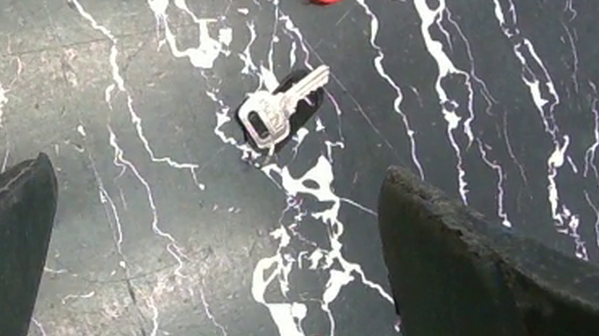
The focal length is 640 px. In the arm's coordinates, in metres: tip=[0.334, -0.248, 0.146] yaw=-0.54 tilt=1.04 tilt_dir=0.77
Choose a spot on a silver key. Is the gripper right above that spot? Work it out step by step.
Silver key: pixel (273, 109)
Where the gripper would land: (94, 173)
Gap right in the picture ≈ 0.081 m
Gap up in the picture ≈ 0.030 m
Picture right, in the arm's axes = (cos(yaw), sin(yaw)) = (cos(-0.54), sin(-0.54)) = (0.858, -0.514)
Picture up, in the arm's axes = (-sin(yaw), cos(yaw)) = (0.514, 0.858)
Move = gap right * picture right + gap up * picture up = 0.081 * (0.858, -0.514) + 0.030 * (0.514, 0.858) = (0.085, -0.016) m
Goal = tip + move = (0.334, -0.248) + (0.085, -0.016) = (0.419, -0.264) m
Distance to move = sqrt(0.085^2 + (-0.016)^2) = 0.086 m
Lined up (within 0.02 m)? 0.086 >= 0.02, so no
